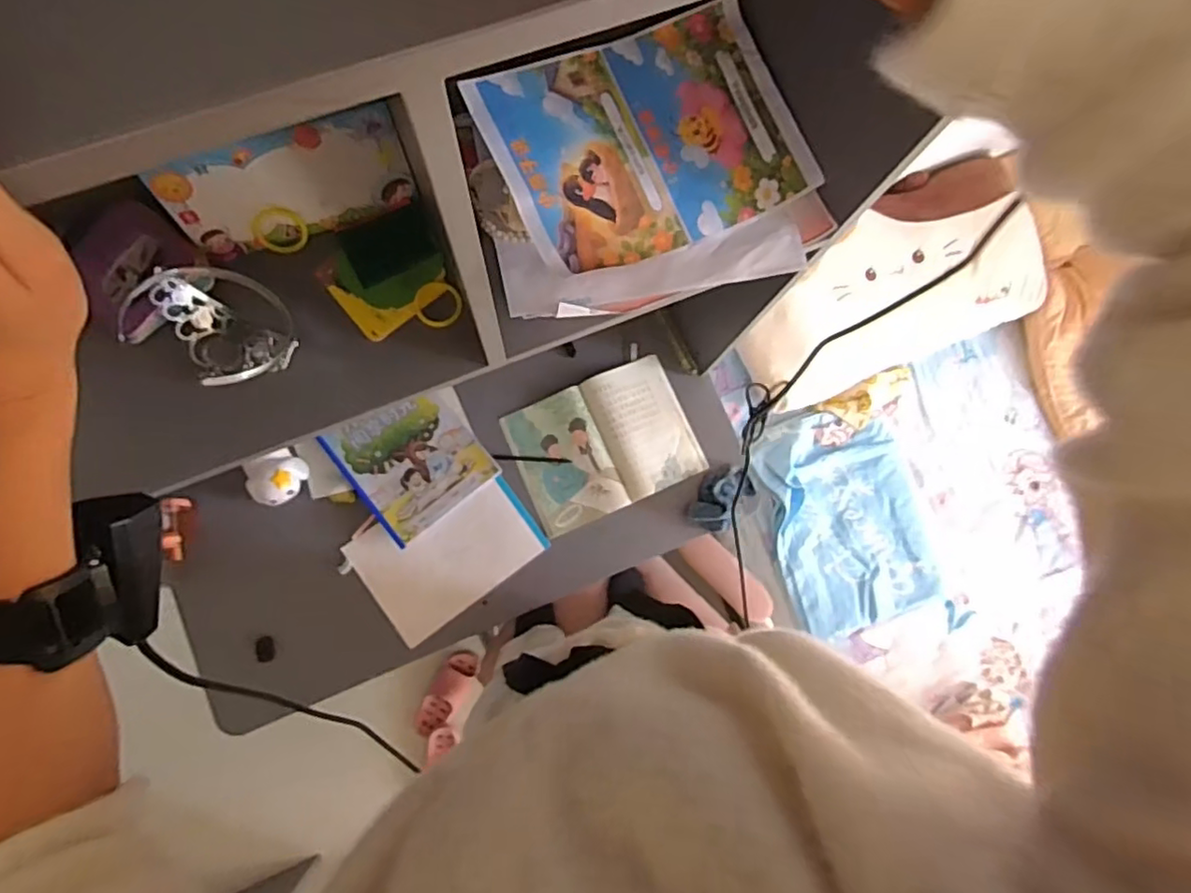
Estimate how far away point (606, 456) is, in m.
1.105
